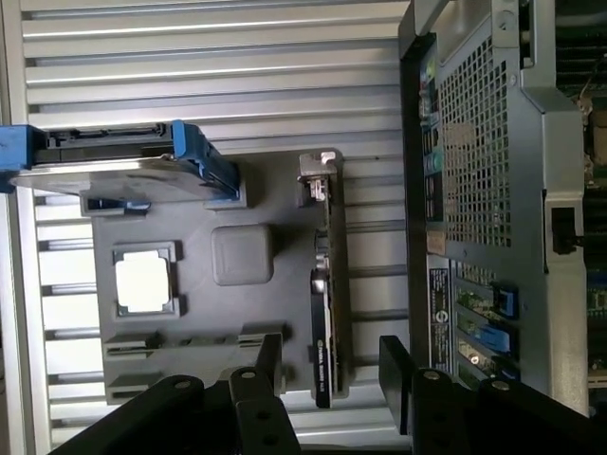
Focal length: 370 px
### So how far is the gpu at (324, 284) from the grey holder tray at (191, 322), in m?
0.140 metres

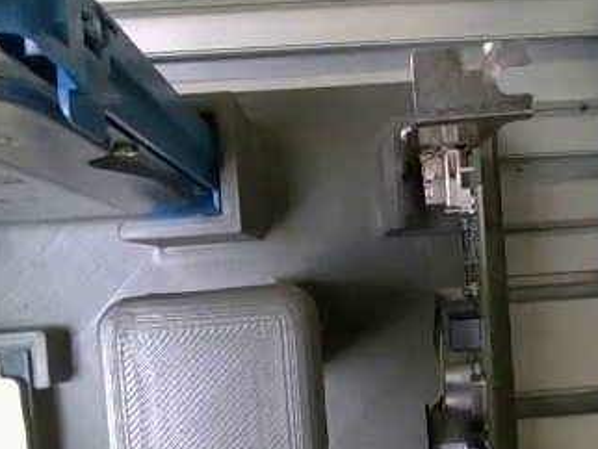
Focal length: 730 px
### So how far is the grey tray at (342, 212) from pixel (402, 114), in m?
0.037 metres

